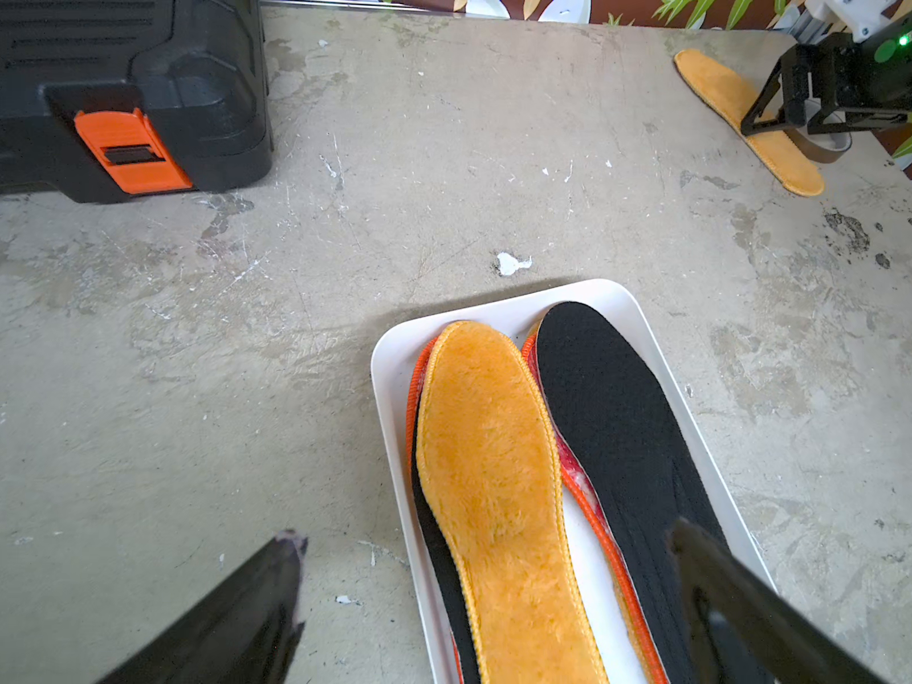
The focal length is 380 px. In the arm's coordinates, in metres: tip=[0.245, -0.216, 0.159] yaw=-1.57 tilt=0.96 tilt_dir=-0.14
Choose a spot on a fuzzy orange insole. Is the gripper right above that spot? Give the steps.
Fuzzy orange insole: at (485, 443)
Where the gripper would land: (454, 549)
Offset right in the image ≈ 0.016 m
Offset up in the image ≈ 0.051 m
Image right, in the arm's axes = (cos(yaw), sin(yaw)) = (cos(-1.57), sin(-1.57)) = (0.001, -1.000)
Image up, in the arm's axes = (-sin(yaw), cos(yaw)) = (1.000, 0.001)
Move = offset right × image right + offset up × image up = 0.016 × (0.001, -1.000) + 0.051 × (1.000, 0.001) = (0.051, -0.016) m
Target = tip + move = (0.245, -0.216) + (0.051, -0.016) = (0.296, -0.232) m
Distance to move = √(0.051² + (-0.016)²) = 0.053 m
Lined up (within 0.02 m)? 0.053 ≥ 0.02, so no
